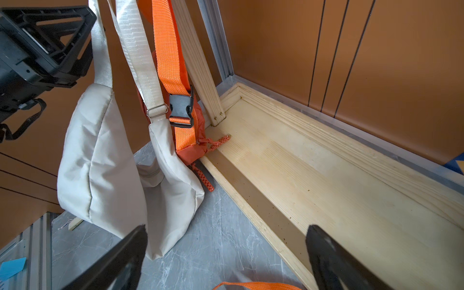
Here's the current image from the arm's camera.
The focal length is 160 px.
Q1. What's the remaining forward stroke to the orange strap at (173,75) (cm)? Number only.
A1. 17.6

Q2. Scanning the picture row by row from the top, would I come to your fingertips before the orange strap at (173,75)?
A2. no

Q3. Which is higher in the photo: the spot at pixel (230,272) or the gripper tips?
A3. the gripper tips

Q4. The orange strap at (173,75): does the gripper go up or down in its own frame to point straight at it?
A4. up

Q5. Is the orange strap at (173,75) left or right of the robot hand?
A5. left

